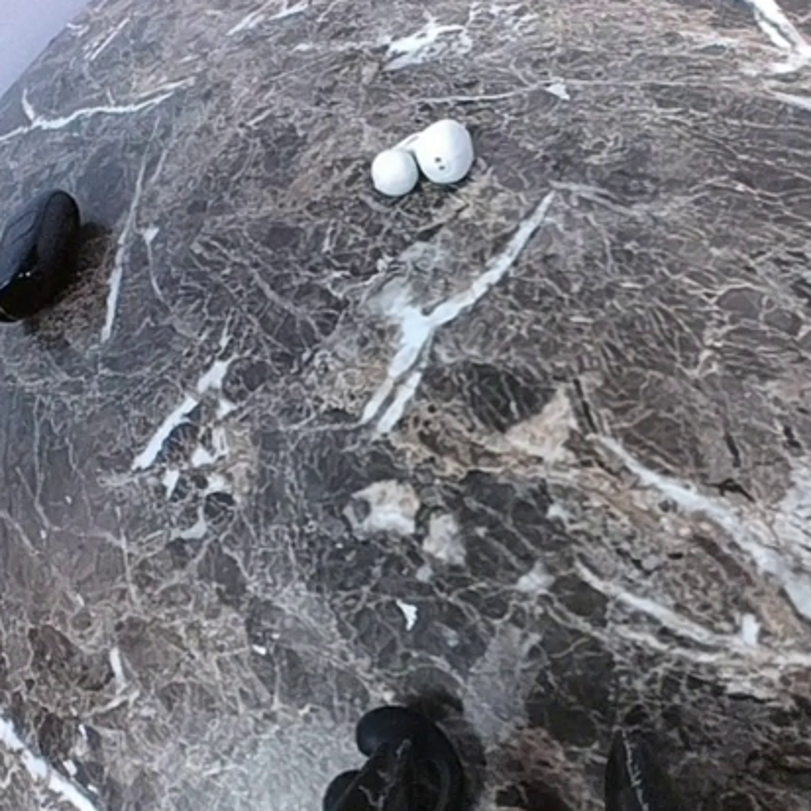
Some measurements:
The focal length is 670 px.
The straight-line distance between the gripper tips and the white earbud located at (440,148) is 13.6 centimeters.
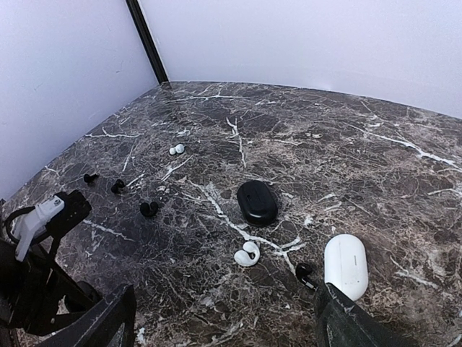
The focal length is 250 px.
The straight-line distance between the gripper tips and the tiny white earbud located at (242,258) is 14.6 centimeters.
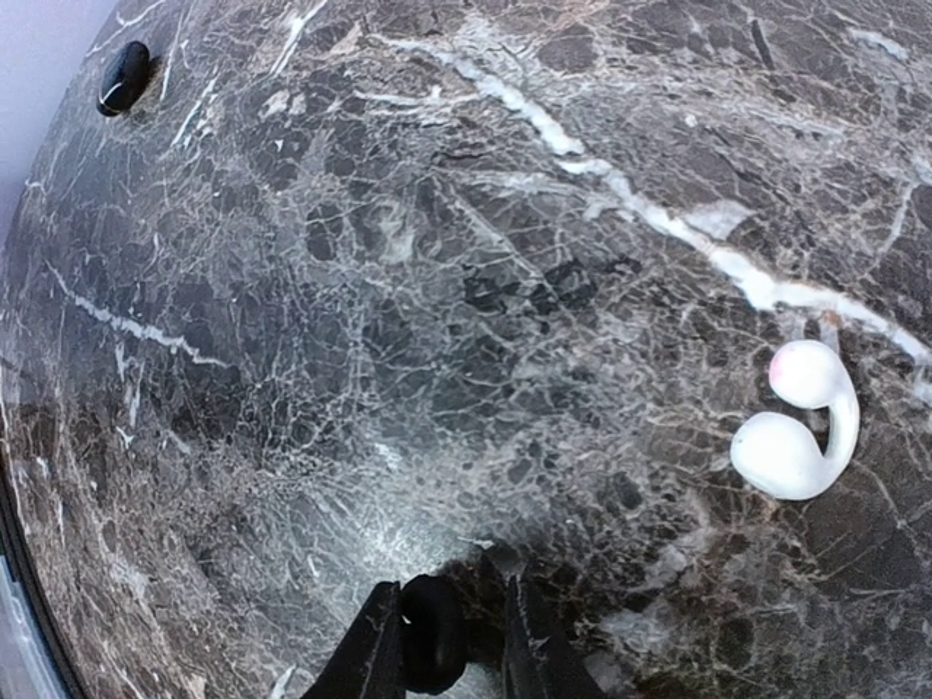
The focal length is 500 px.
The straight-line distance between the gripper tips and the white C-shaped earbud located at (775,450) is 6.8 centimeters.
